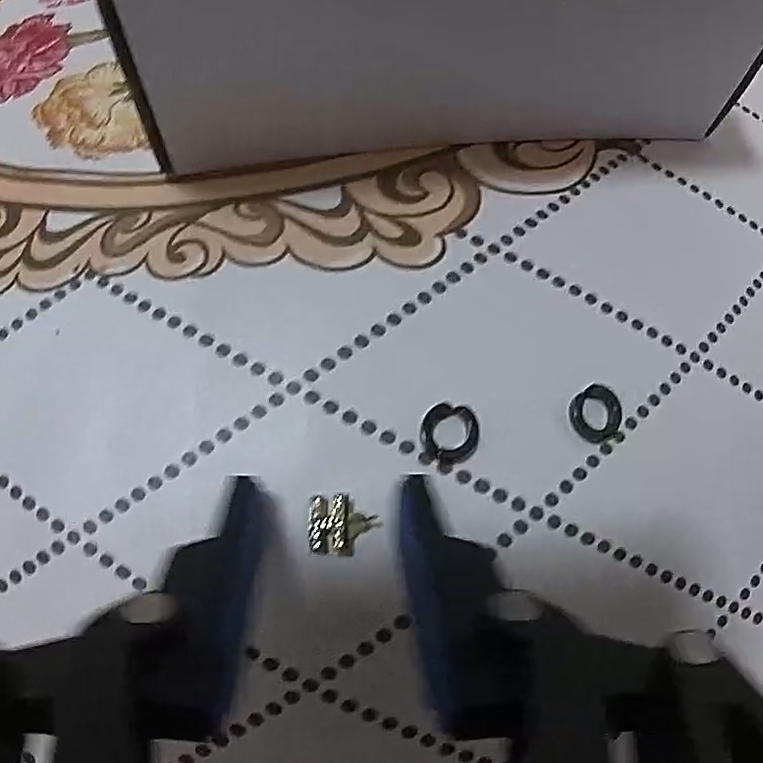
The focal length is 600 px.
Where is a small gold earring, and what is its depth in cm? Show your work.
Position in the image: (334, 525)
Opposite edges: (307, 525), (375, 525)
Span in pixels = 375 - 307 = 68 px
Real span: about 1.5 cm
Distance from the camera = focal length * real span / span in pixels = 600 * 1.5 / 68 = 13.2 cm
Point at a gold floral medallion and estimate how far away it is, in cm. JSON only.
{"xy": [8, 199], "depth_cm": 16.1}
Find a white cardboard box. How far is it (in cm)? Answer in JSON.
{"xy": [420, 62], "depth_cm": 13.3}
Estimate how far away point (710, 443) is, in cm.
13.2
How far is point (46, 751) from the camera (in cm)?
10.5
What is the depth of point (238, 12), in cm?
11.2
